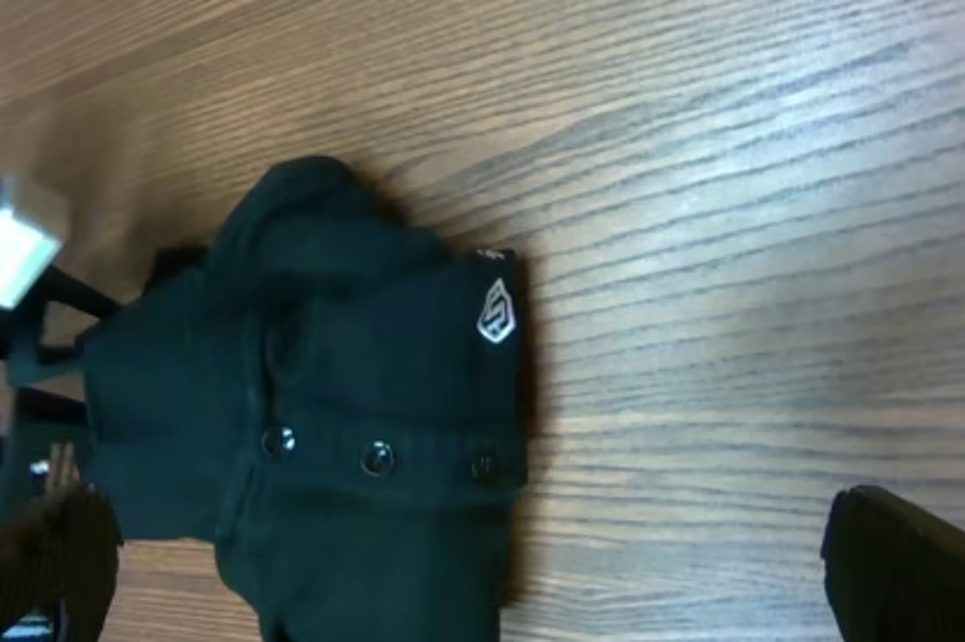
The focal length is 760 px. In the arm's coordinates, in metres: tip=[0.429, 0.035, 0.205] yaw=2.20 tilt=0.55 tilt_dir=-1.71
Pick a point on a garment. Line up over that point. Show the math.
Garment: pixel (302, 377)
Spot straight below the gripper: (696, 311)
Offset right in the image ≈ -0.131 m
Offset up in the image ≈ -0.024 m
Image right, in the arm's axes = (cos(yaw), sin(yaw)) = (cos(2.20), sin(2.20)) = (-0.589, 0.808)
Image up, in the arm's axes = (-sin(yaw), cos(yaw)) = (-0.808, -0.589)
Move = offset right × image right + offset up × image up = -0.131 × (-0.589, 0.808) + (-0.024) × (-0.808, -0.589) = (0.097, -0.092) m
Target = tip + move = (0.429, 0.035) + (0.097, -0.092) = (0.526, -0.057) m
Length of the move = √(0.097² + (-0.092)²) = 0.134 m
Lined up before moving (within 0.02 m)? 0.134 ≥ 0.02, so no
